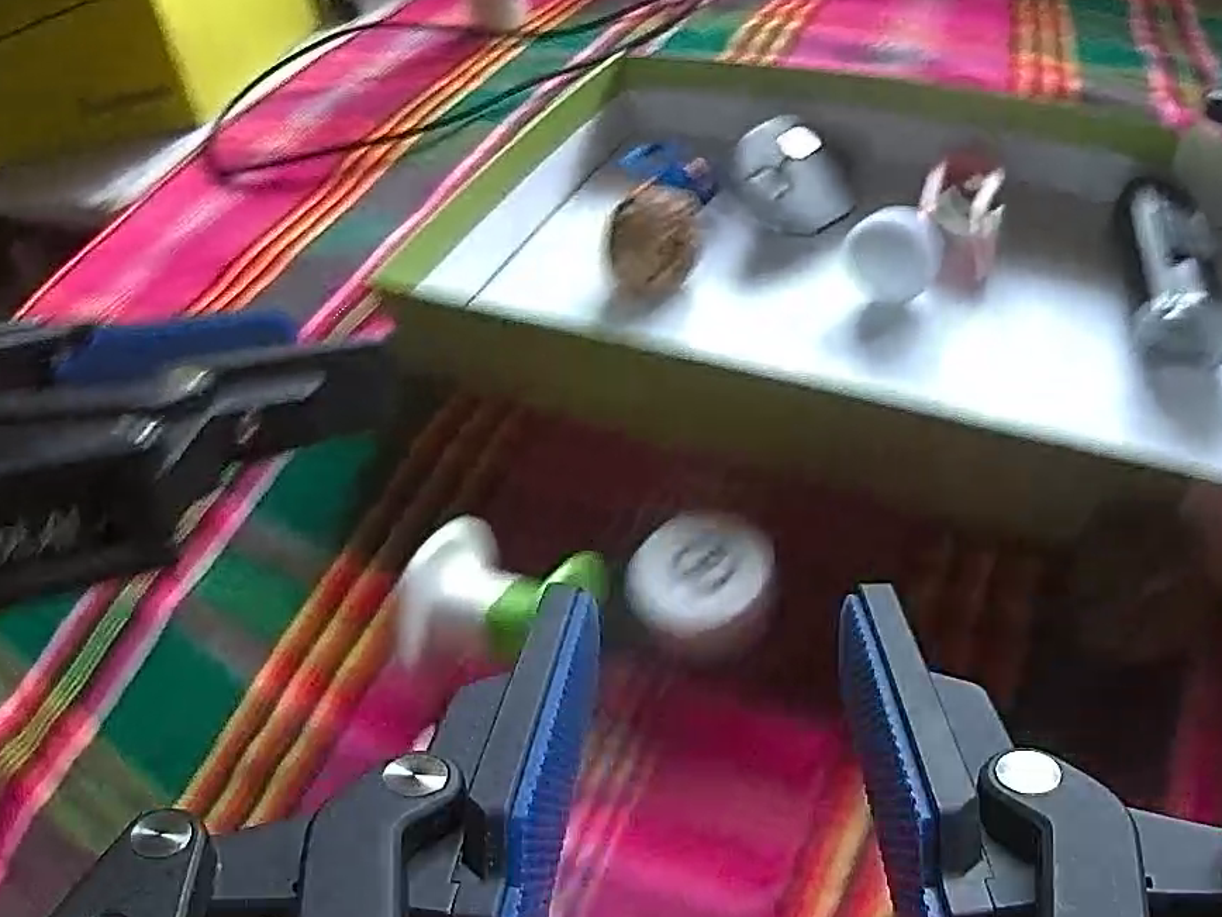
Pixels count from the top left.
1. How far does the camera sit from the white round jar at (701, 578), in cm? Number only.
16.6
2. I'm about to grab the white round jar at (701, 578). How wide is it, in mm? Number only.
30
